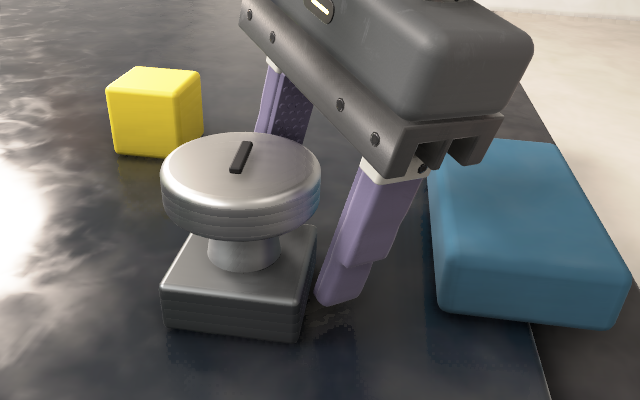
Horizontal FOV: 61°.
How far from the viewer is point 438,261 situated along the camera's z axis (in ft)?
0.867

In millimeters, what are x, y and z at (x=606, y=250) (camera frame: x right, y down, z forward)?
(128, 23, 246)

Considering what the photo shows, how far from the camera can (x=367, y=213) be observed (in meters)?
0.202

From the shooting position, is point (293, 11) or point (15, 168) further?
point (15, 168)

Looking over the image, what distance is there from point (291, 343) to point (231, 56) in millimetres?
432

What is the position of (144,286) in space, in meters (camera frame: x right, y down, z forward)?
(-0.084, 0.042, 0.264)

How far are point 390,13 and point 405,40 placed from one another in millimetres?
11

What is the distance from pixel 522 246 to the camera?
0.245m

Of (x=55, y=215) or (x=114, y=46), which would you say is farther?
(x=114, y=46)

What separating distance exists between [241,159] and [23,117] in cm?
29.6

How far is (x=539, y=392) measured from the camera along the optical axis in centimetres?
21.9

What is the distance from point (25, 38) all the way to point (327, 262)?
1.829ft

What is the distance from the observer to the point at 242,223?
203mm

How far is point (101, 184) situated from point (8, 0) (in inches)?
23.76

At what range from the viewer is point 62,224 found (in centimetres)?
30.6

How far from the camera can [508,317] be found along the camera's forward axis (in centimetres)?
25.0

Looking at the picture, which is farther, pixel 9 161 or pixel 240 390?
pixel 9 161

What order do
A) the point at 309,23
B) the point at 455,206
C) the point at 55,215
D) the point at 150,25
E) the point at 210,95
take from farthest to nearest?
1. the point at 150,25
2. the point at 210,95
3. the point at 55,215
4. the point at 455,206
5. the point at 309,23

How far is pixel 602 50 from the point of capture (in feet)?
12.628

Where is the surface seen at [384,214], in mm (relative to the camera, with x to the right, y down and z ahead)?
(24, 5, 206)

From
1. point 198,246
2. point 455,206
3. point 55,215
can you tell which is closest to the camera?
point 198,246

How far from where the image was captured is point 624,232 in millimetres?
1810

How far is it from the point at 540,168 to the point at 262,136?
0.166m
